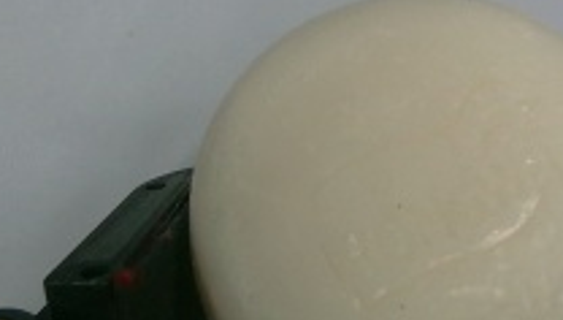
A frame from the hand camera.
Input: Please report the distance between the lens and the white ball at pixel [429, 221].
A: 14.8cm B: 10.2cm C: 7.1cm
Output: C
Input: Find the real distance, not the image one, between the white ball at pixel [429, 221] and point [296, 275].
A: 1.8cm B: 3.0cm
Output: A
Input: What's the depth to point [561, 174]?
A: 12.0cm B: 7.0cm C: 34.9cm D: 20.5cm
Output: B
